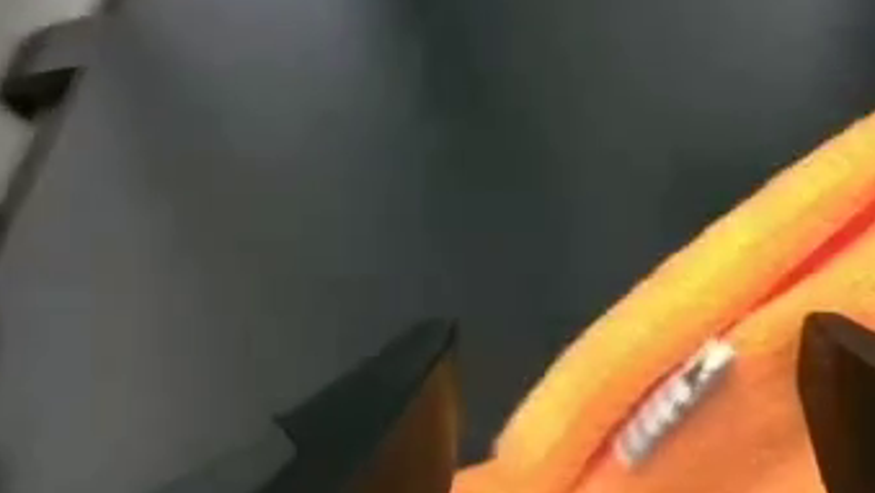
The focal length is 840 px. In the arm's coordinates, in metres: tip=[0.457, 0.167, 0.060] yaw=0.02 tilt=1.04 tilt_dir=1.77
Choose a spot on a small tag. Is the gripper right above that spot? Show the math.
Small tag: at (672, 414)
Spot straight below the gripper: (644, 380)
Error right in the image ~ 0.003 m
Error up in the image ~ -0.003 m
Image right, in the arm's axes = (cos(yaw), sin(yaw)) = (cos(0.02), sin(0.02)) = (1.000, 0.020)
Image up, in the arm's axes = (-sin(yaw), cos(yaw)) = (-0.020, 1.000)
Move = error right * image right + error up * image up = 0.003 * (1.000, 0.020) + (-0.003) * (-0.020, 1.000) = (0.003, -0.003) m
New position = tip + move = (0.457, 0.167) + (0.003, -0.003) = (0.460, 0.164) m
Length of the move = sqrt(0.003**2 + (-0.003)**2) = 0.004 m
Lined up (within 0.02 m)? 0.004 < 0.02, so yes
